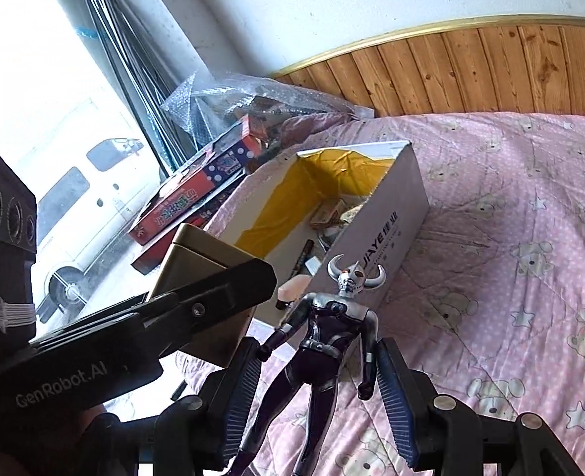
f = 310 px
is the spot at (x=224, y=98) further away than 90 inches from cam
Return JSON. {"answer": false}
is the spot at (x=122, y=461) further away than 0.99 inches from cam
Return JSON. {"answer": true}
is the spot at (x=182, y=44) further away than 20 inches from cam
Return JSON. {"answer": true}
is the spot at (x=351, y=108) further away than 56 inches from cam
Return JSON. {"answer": false}
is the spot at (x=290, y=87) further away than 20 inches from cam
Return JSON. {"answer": true}
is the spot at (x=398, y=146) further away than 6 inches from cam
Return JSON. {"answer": true}
